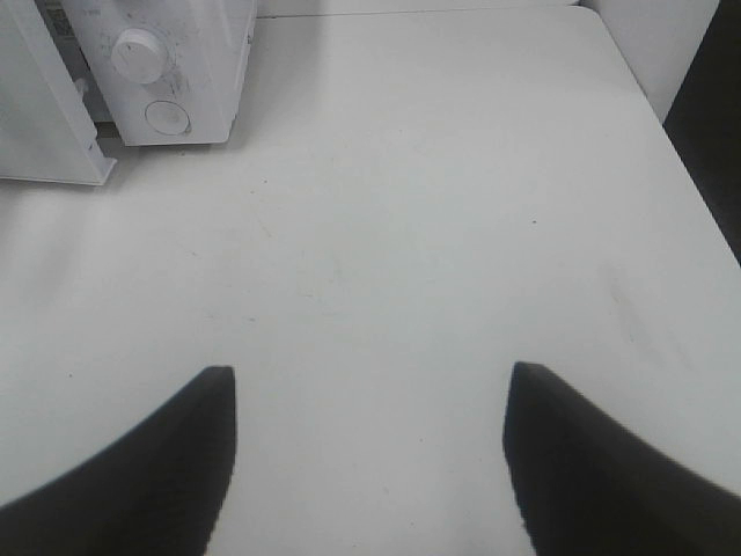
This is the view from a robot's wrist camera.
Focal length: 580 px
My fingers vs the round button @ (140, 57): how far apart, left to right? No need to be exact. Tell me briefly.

Probably 6 inches to the left.

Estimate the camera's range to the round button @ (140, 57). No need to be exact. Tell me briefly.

Estimated at 17 inches.

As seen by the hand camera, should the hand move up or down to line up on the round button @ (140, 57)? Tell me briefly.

Up.

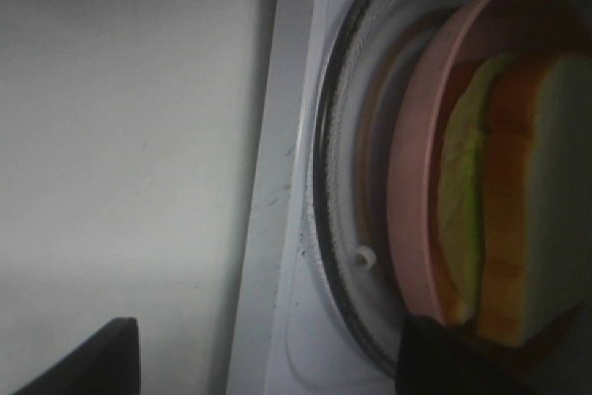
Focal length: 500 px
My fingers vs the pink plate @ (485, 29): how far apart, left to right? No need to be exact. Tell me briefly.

Probably 5 inches to the right.

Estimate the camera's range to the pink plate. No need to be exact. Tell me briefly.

Estimated at 10 inches.

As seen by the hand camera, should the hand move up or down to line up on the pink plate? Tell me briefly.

Up.

